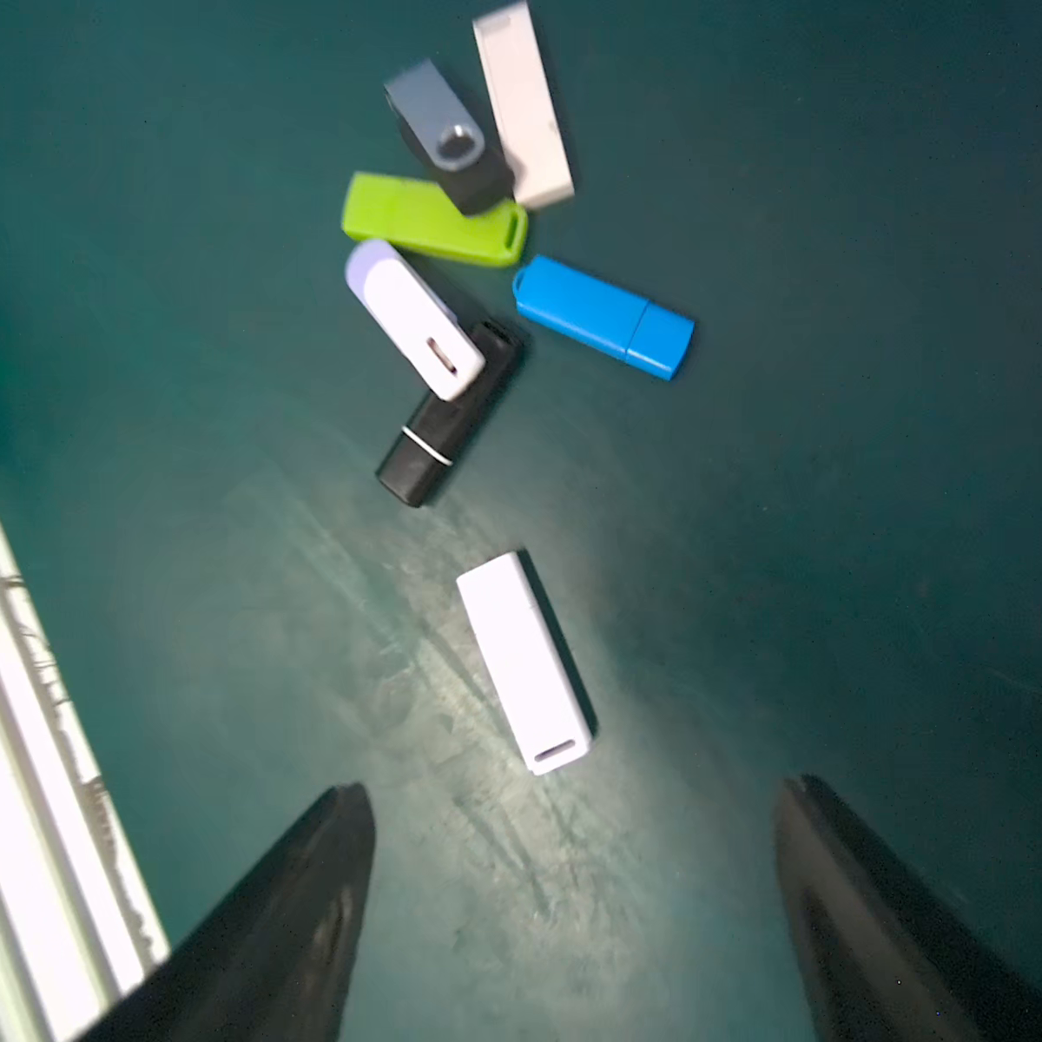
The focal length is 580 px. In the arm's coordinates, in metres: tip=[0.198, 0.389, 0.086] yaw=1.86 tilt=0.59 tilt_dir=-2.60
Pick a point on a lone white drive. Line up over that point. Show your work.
Lone white drive: at (524, 662)
Going straight down, the gripper lands at: (603, 720)
Offset right in the picture ≈ -0.023 m
Offset up in the picture ≈ 0.015 m
Picture right, in the arm's axes = (cos(yaw), sin(yaw)) = (cos(1.86), sin(1.86)) = (-0.285, 0.958)
Picture up, in the arm's axes = (-sin(yaw), cos(yaw)) = (-0.958, -0.285)
Move = offset right · picture right + offset up · picture up = -0.023 · (-0.285, 0.958) + 0.015 · (-0.958, -0.285) = (-0.008, -0.026) m
Goal = tip + move = (0.198, 0.389) + (-0.008, -0.026) = (0.190, 0.363) m
Length of the move = √((-0.008)² + (-0.026)²) = 0.027 m
Lined up to begin with (within 0.02 m)? 0.027 ≥ 0.02, so no
